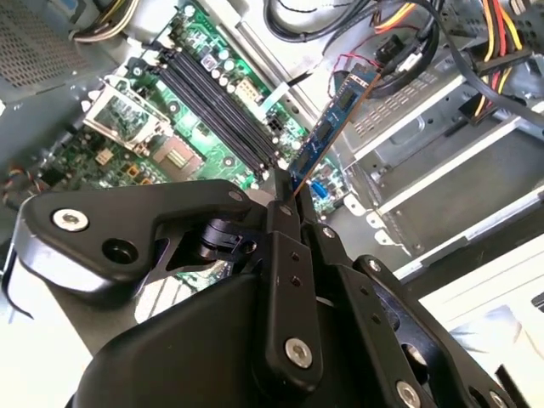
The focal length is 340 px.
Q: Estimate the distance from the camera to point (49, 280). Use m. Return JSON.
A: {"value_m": 0.067}
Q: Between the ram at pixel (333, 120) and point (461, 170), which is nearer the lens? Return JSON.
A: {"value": "ram at pixel (333, 120)"}
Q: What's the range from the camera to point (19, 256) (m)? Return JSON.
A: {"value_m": 0.067}
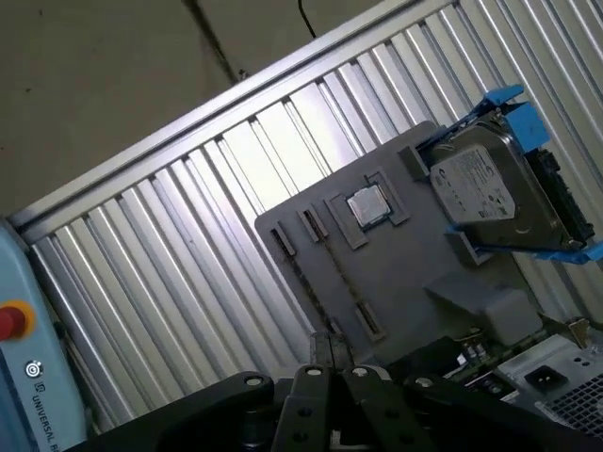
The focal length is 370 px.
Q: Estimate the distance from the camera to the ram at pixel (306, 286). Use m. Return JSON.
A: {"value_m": 0.371}
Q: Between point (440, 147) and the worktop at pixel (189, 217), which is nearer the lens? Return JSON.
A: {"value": "point (440, 147)"}
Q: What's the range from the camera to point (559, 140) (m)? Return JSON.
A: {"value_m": 0.375}
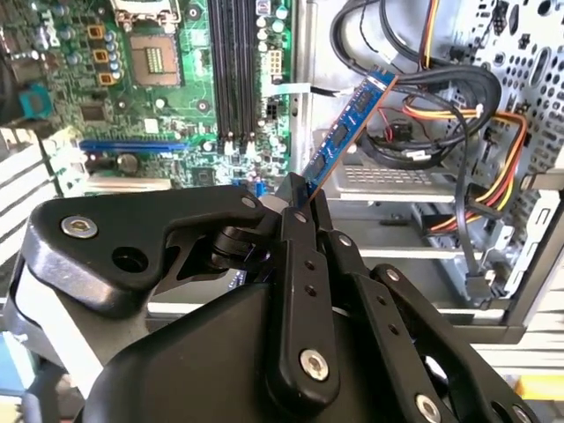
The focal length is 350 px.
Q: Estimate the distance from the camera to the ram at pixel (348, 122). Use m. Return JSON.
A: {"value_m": 0.142}
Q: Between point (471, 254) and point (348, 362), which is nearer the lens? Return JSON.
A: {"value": "point (348, 362)"}
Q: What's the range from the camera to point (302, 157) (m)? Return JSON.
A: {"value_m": 0.356}
